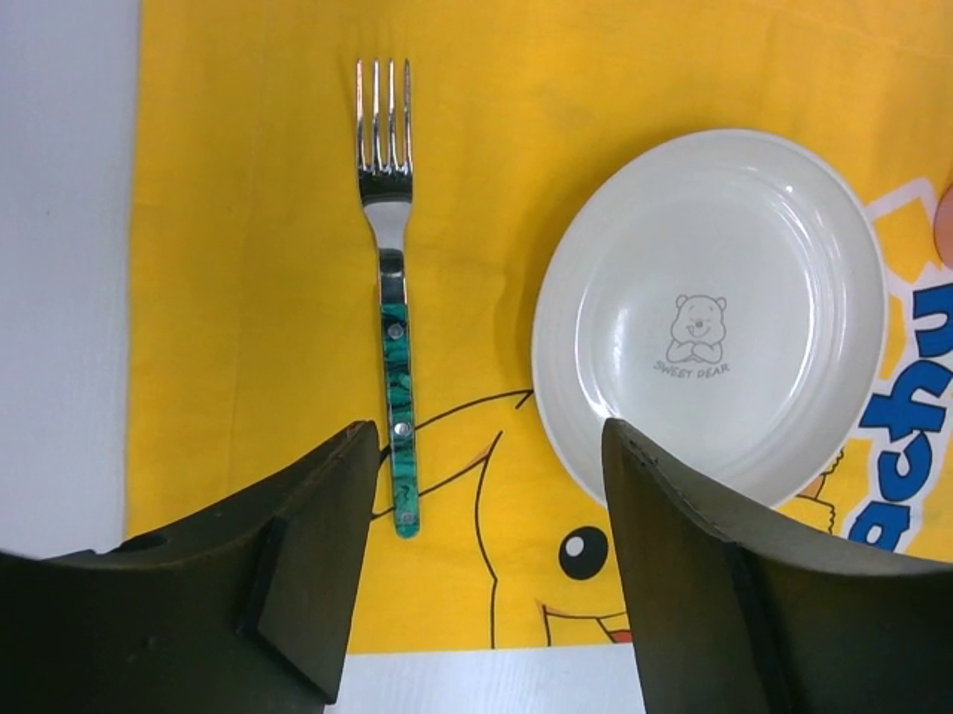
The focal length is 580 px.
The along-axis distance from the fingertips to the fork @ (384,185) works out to 13.8 centimetres.
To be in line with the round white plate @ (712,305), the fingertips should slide 11.6 centimetres right.
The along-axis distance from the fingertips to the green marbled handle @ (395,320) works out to 9.8 centimetres.
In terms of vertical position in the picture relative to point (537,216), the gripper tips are further down.
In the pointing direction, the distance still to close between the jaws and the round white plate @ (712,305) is 13.5 centimetres.
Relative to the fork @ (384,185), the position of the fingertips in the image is lower.
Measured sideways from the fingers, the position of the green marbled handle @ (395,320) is 4.1 centimetres left.
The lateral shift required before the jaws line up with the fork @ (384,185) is 4.5 centimetres left.
